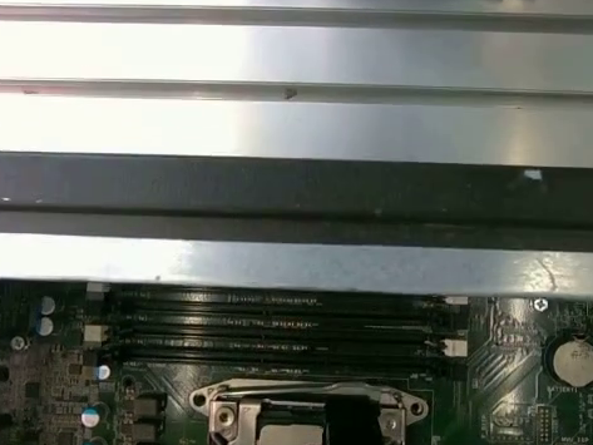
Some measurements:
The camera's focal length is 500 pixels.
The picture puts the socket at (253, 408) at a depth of 0.208 m.
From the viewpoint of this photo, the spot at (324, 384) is 0.211 m away.
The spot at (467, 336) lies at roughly 0.195 m from the camera.
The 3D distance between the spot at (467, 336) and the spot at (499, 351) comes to 0.027 m.
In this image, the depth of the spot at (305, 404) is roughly 0.207 m.
